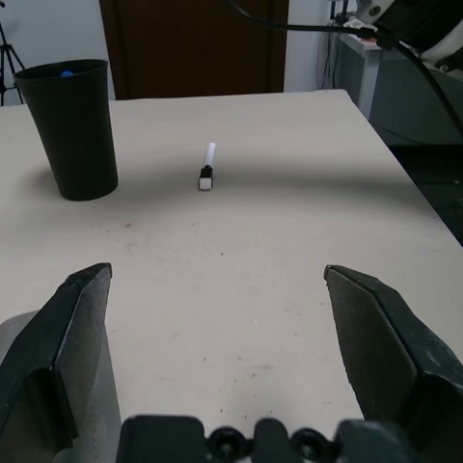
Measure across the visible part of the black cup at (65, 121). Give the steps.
Actual span ~ 12.9 cm
Endpoints: (60, 62), (72, 200)
Span in the image = sqrt((72 - 60)**2 + (200 - 62)**2) = 139 px
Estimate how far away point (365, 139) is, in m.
0.42
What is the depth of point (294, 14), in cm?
166.6
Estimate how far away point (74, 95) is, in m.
0.30
